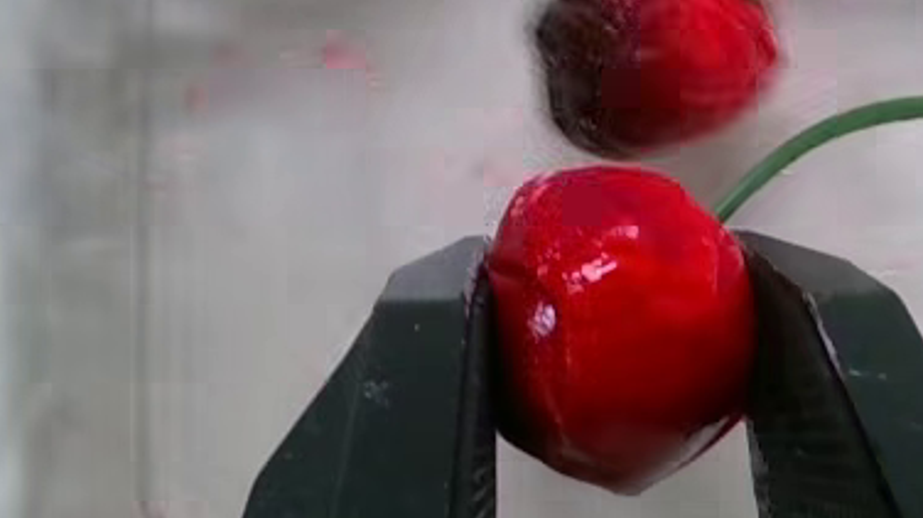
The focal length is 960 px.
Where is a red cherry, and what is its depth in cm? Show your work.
Pixel: (617, 283)
Opposite edges: (609, 168), (638, 488)
Span in the image = √((638 - 609)² + (488 - 168)²) = 321 px
Real span ≈ 2.9 cm
Depth = focal length · real span / span in the image = 960 · 2.9 / 321 = 8.7 cm
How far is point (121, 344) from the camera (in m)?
0.136
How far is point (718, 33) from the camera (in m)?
0.116
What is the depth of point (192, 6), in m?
0.139
